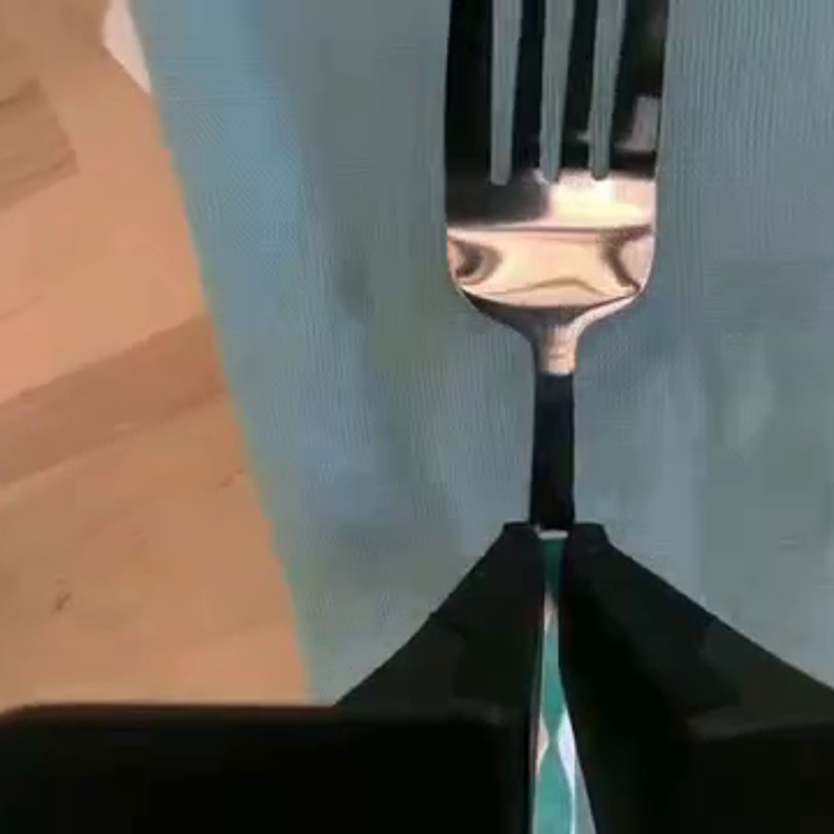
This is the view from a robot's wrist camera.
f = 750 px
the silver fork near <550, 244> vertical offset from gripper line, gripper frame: up 1.7in
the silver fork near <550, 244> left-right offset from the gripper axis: right 0.1in
